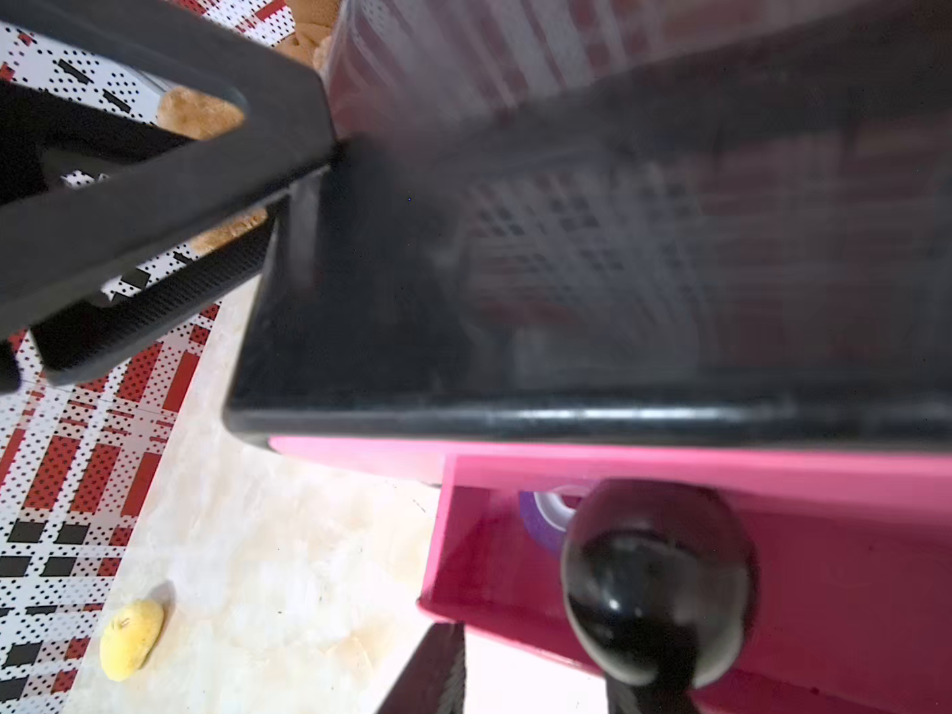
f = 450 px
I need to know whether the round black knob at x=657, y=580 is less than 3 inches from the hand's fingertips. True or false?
true
